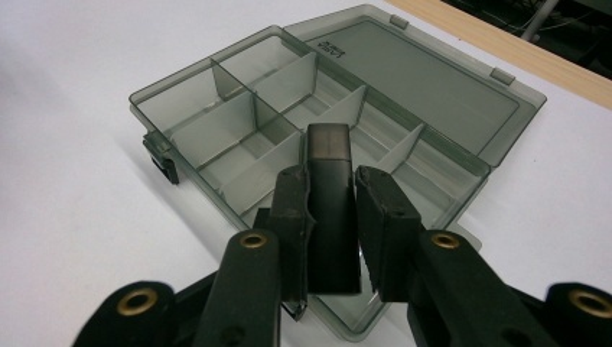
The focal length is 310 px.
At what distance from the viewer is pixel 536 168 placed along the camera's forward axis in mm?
241

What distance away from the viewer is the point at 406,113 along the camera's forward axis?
210mm

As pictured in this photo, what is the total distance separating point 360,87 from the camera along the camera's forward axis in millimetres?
215

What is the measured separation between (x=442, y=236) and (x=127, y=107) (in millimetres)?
261

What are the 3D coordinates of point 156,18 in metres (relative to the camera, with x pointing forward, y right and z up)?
(0.323, -0.154, 0.161)

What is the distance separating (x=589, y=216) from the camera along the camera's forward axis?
0.220m

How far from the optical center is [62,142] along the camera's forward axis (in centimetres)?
22.9

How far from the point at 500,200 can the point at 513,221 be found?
1.7 cm

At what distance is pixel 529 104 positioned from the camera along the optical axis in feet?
0.896

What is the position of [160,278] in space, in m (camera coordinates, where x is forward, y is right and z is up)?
(0.180, -0.083, -0.061)

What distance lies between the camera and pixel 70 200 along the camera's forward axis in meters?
0.204

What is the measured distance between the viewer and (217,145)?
220 mm

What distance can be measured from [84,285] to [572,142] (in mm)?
366

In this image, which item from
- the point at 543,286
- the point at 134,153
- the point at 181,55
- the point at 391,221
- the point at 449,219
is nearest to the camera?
the point at 391,221

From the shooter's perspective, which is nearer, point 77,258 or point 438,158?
point 77,258

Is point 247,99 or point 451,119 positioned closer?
point 247,99

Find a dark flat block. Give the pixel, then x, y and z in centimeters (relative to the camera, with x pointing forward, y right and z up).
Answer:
(329, 210), at (8.7, 0.7, -1.0)

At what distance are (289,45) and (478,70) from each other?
0.182 metres
